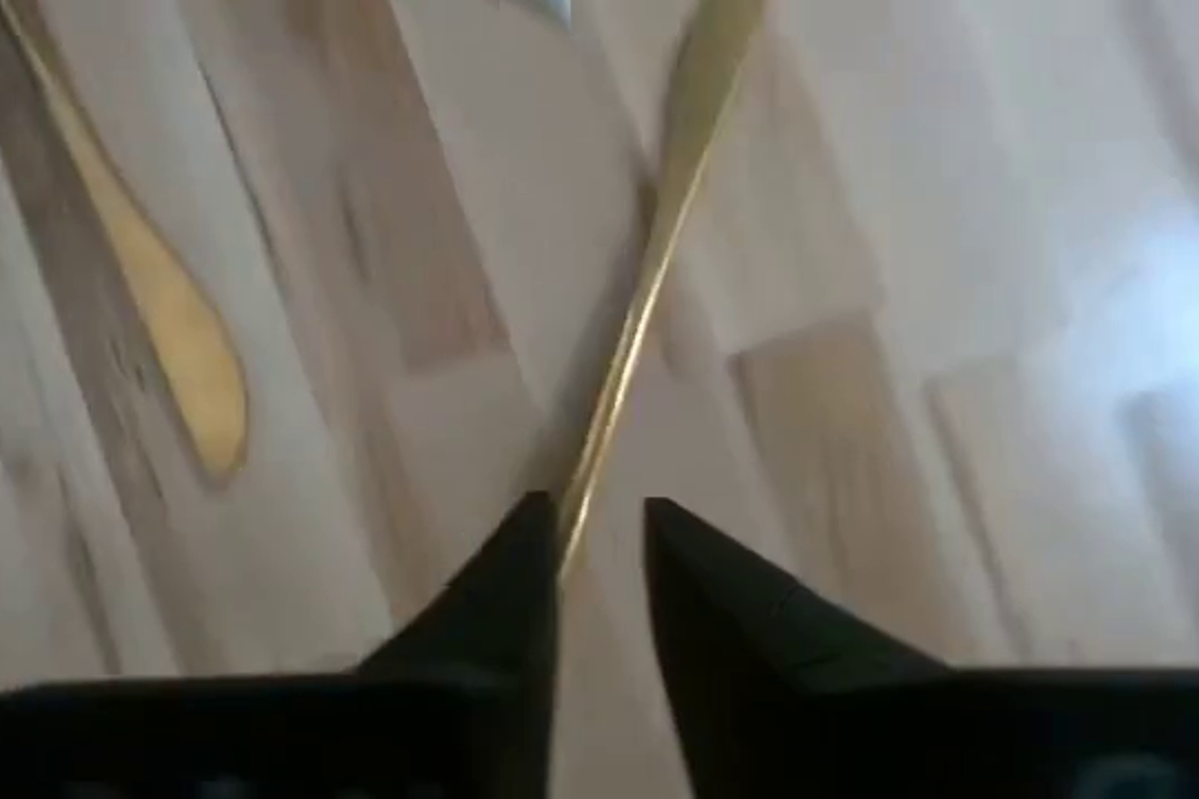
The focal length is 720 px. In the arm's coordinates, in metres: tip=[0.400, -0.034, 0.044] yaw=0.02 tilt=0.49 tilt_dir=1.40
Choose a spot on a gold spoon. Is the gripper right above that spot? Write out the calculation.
Gold spoon: pixel (158, 289)
Going straight down, the gripper lands at: (573, 510)
Gap right in the picture ≈ -0.089 m
Gap up in the picture ≈ 0.047 m
Picture right, in the arm's axes = (cos(yaw), sin(yaw)) = (cos(0.02), sin(0.02)) = (1.000, 0.020)
Picture up, in the arm's axes = (-sin(yaw), cos(yaw)) = (-0.020, 1.000)
Move = gap right × picture right + gap up × picture up = -0.089 × (1.000, 0.020) + 0.047 × (-0.020, 1.000) = (-0.090, 0.045) m
Target = tip + move = (0.400, -0.034) + (-0.090, 0.045) = (0.310, 0.011) m
Distance to move = √((-0.090)² + 0.045²) = 0.101 m
Lined up (within 0.02 m)? 0.101 ≥ 0.02, so no
